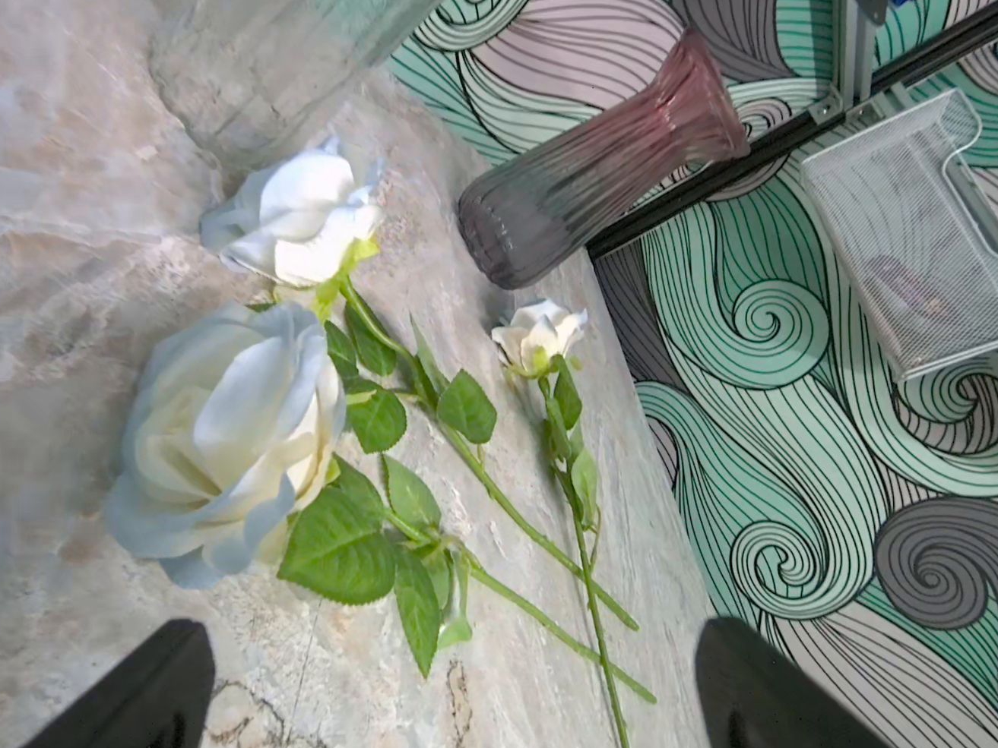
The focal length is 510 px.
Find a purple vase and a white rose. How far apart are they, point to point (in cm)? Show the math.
Purple vase: at (540, 203), depth ≈ 42.0 cm
White rose: at (236, 422), depth ≈ 14.6 cm
Gap across the image ≈ 18.9 cm
Depth gap = 42.0 - 14.6 = 27.4 cm
Distance = √(gap across the image² + depth gap²) = √(18.9² + 27.4²) = 33.3 cm
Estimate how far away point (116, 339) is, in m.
0.181
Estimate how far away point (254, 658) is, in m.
0.178
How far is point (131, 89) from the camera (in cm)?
22.5
